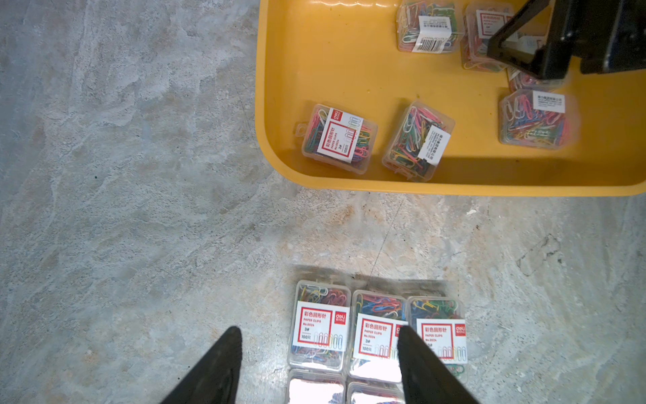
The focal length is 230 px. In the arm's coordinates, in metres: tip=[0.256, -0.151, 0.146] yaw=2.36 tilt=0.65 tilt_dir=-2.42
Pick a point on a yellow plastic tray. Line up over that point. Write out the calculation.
Yellow plastic tray: at (330, 59)
Going straight down, the gripper lands at: (313, 288)
Error right in the image ~ 0.021 m
Error up in the image ~ 0.241 m
Image right, in the arm's axes = (cos(yaw), sin(yaw)) = (cos(2.36), sin(2.36)) = (-0.710, 0.704)
Image up, in the arm's axes = (-sin(yaw), cos(yaw)) = (-0.704, -0.710)
Move = error right * image right + error up * image up = 0.021 * (-0.710, 0.704) + 0.241 * (-0.704, -0.710) = (-0.185, -0.156) m
Goal = tip + move = (0.256, -0.151) + (-0.185, -0.156) = (0.071, -0.307) m
Distance to move = sqrt((-0.185)**2 + (-0.156)**2) = 0.242 m
Lined up to begin with (within 0.02 m)? 0.242 >= 0.02, so no
